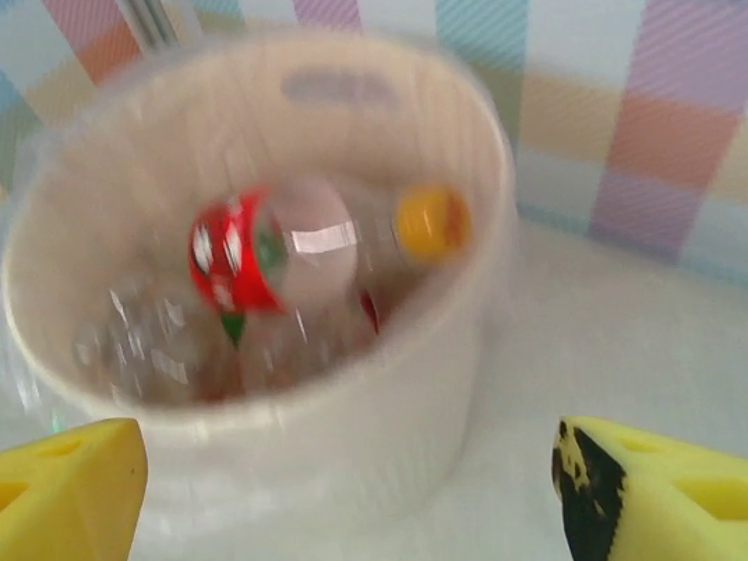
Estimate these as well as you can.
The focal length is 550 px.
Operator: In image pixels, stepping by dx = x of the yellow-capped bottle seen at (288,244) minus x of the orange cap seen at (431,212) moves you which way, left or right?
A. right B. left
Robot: B
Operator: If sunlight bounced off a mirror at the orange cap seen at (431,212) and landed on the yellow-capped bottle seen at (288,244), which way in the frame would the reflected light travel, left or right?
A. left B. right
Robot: A
